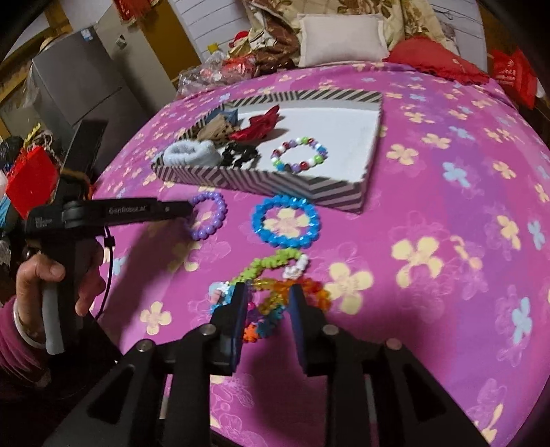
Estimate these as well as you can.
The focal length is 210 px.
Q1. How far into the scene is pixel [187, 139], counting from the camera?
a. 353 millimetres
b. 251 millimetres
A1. a

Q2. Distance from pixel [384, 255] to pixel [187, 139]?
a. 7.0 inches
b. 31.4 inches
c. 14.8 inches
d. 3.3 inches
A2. c

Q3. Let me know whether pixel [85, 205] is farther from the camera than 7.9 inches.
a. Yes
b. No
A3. b

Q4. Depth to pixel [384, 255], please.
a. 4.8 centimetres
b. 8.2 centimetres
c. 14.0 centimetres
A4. c

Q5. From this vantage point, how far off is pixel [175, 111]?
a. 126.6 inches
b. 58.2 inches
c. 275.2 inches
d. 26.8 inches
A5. d

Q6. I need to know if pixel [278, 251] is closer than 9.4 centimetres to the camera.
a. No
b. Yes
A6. a

